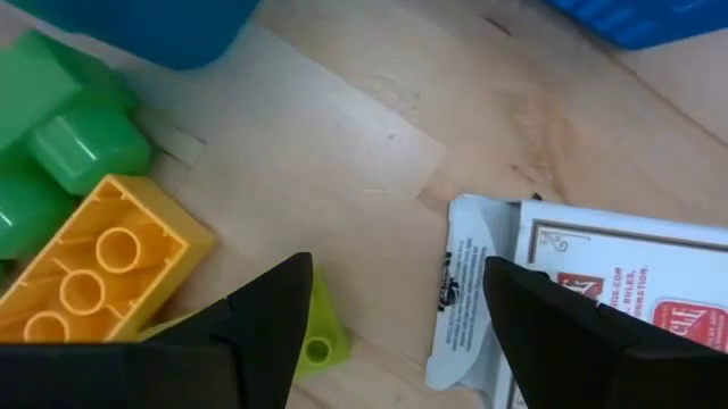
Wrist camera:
<question>If an object at the centre and the wrapped white card pack were listed from right to left, would the wrapped white card pack be listed before or after the centre object?</question>
<answer>before</answer>
<question>Tap the yellow brick at [97, 267] on its right side, camera view. Does the yellow brick at [97, 267] end up closer or farther, relative to the wrapped white card pack?</question>
<answer>farther</answer>
<question>Taking leftward in the camera view as positive, is the sideways position of the yellow brick at [97, 267] minus that of the gripper positive or negative?</question>
<answer>positive</answer>
<question>To keep clear of the green brick at [63, 141], should the operator jog the gripper to the right or left, as seen in the camera image?</question>
<answer>right</answer>
<question>After rotating the image 180 degrees, would the green brick at [63, 141] be shown higher than the wrapped white card pack?</question>
<answer>no</answer>
